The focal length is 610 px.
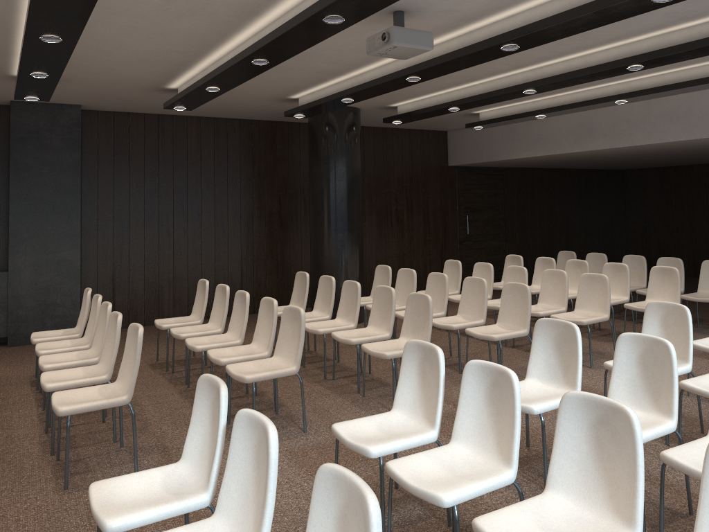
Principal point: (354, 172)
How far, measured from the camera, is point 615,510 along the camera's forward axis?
2294 mm

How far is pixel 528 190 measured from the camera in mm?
13099

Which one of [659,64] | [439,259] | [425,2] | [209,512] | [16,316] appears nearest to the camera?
[209,512]

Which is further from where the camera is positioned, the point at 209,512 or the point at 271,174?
the point at 271,174

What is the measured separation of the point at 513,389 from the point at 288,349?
2.43 m

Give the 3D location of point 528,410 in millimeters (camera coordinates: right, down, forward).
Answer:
(1038, 1418, 3616)

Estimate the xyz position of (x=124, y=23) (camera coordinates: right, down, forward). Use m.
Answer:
(-1.80, -1.17, 4.77)

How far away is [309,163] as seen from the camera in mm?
9006

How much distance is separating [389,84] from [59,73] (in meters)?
3.09

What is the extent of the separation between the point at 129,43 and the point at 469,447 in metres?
4.25

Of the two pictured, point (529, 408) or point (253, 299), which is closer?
point (529, 408)

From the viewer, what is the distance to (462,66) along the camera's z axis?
5.47m

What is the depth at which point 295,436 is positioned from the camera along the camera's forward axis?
4.48 meters

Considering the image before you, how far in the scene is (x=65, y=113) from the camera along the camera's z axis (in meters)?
8.18

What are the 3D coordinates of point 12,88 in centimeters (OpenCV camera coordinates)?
(-400, -98, 711)

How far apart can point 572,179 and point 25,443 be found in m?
12.1

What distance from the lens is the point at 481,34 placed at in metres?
5.06

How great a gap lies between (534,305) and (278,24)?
4586 millimetres

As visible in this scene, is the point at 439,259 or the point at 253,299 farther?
the point at 439,259

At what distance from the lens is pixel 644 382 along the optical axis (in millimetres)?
3534

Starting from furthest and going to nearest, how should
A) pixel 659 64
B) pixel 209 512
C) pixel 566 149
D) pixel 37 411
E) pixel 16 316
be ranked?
1. pixel 566 149
2. pixel 16 316
3. pixel 659 64
4. pixel 37 411
5. pixel 209 512

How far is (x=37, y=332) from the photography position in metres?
6.17

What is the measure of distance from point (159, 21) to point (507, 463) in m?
3.87
